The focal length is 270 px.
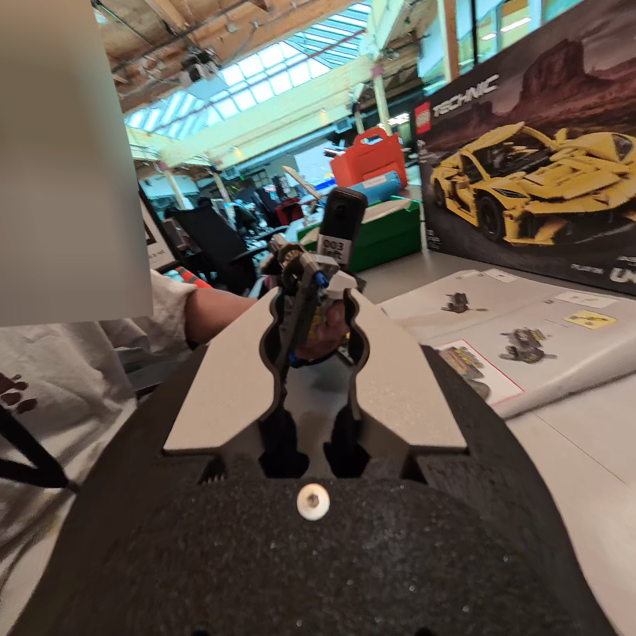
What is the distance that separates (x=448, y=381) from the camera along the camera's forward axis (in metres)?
0.080

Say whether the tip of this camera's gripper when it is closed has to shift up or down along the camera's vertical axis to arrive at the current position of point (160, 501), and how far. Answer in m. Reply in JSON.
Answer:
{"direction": "down", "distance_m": 0.052}

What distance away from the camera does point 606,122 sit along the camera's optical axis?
0.793 feet

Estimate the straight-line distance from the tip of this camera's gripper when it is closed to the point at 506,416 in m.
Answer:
0.179

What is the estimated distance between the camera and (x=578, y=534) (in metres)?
0.143

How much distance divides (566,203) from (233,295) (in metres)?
0.463

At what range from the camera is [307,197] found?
3.186 m

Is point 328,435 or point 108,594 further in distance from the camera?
point 328,435

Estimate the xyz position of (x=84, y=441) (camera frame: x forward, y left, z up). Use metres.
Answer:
(0.326, 0.285, -0.151)

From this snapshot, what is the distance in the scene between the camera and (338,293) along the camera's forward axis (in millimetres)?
190

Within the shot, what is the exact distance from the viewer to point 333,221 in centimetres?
30.1

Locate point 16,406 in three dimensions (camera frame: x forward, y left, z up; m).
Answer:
(0.262, 0.296, -0.087)

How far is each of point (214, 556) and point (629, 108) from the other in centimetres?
39.8

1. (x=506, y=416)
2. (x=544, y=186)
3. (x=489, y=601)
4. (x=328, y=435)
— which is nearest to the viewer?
(x=489, y=601)

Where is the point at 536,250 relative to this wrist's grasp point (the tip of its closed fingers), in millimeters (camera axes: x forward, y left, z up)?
(197, -287, 74)

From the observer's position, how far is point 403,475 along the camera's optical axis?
67mm

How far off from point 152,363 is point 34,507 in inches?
13.80

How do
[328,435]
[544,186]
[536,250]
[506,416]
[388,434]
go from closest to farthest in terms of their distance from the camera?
[388,434] < [506,416] < [328,435] < [544,186] < [536,250]

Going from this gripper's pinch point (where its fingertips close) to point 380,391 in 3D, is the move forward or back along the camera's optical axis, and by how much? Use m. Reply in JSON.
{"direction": "back", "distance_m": 0.076}

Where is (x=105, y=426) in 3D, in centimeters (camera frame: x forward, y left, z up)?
(35.4, 28.3, -14.4)

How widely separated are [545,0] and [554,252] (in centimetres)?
646.5

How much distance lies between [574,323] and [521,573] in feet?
0.941

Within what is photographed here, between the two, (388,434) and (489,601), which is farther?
(388,434)

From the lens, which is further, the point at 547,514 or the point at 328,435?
the point at 328,435

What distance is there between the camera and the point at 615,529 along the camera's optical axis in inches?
5.50

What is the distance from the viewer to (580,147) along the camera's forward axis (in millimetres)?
266

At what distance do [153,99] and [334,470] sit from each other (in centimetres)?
602.2
